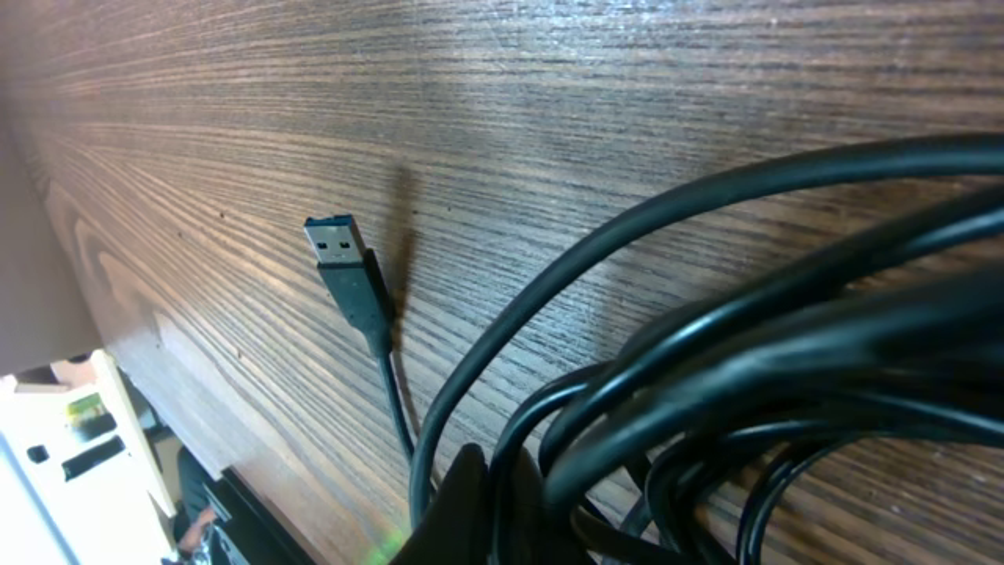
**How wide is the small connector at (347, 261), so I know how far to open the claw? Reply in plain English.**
Best guess: 1.5 cm.

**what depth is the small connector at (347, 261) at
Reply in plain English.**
It's about 12.6 cm away.

